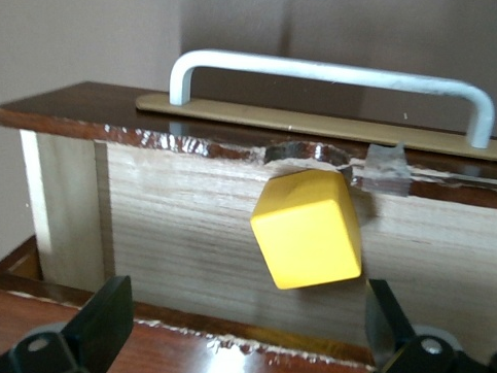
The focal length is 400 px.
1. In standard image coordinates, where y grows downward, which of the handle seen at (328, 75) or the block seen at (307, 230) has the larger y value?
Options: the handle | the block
the block
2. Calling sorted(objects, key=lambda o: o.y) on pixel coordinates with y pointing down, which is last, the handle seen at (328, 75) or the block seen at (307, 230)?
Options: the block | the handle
the block
